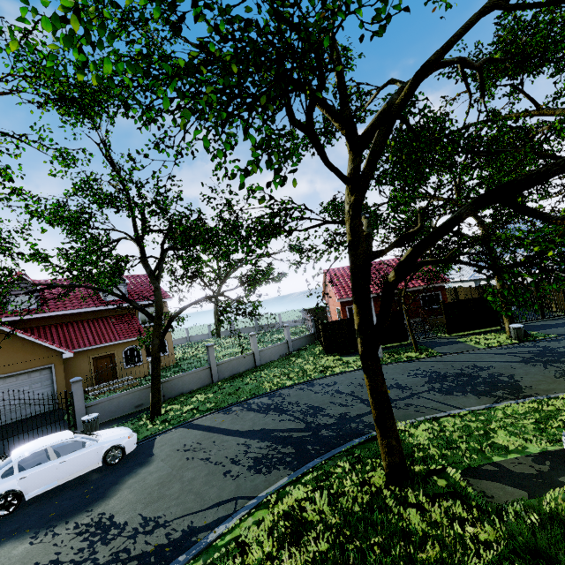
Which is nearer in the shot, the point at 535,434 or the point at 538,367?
the point at 535,434

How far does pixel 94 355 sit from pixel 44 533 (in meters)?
16.3

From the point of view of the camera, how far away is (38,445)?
9133 mm

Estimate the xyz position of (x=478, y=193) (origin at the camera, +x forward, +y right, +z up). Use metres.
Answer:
(16.23, 11.24, 5.10)

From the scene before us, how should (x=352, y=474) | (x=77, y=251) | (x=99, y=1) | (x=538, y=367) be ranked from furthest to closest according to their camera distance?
(x=538, y=367) → (x=77, y=251) → (x=352, y=474) → (x=99, y=1)

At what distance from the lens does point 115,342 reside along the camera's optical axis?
22.0 meters

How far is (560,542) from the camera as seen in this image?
14.4ft

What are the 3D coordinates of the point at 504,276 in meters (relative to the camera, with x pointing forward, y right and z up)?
(5.84, 4.59, 0.12)

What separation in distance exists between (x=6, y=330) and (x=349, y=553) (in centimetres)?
1916

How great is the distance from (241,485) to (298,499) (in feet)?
6.11

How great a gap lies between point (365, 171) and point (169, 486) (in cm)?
994

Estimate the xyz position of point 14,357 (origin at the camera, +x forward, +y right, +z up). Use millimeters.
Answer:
(15469, -14671, -4085)

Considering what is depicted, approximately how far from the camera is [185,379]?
1755cm

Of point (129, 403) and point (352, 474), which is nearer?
point (352, 474)

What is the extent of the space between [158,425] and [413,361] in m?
14.0

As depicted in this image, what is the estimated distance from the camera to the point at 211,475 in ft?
27.6

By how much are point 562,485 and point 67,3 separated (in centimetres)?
1096

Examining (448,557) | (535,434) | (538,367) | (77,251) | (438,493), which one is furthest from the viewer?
(538,367)

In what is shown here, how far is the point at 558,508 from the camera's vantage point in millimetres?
5160

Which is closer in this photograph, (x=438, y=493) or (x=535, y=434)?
(x=438, y=493)

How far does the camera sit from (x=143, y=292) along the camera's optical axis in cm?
2703

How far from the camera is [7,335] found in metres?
12.1

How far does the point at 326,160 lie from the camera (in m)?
6.12
